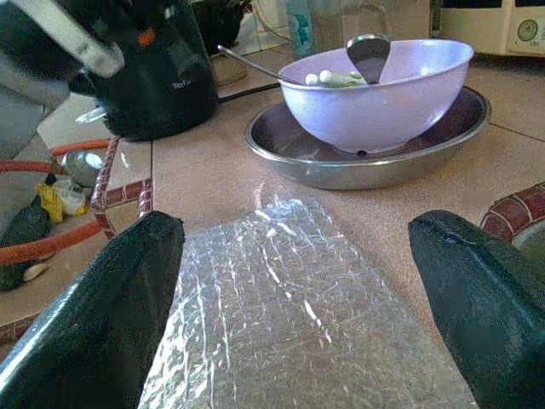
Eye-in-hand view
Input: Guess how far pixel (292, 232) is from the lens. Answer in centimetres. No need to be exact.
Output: 21cm
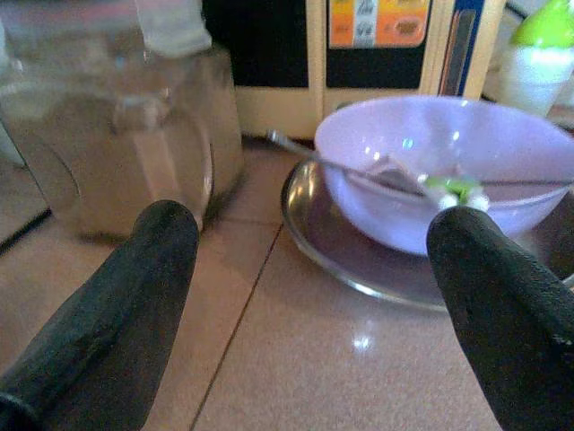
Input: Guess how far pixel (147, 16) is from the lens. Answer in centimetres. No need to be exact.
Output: 18cm
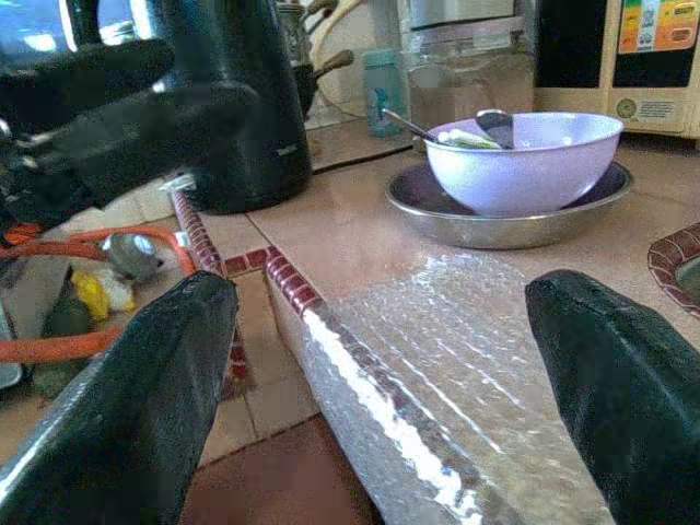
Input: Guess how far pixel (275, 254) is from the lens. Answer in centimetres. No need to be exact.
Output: 36cm
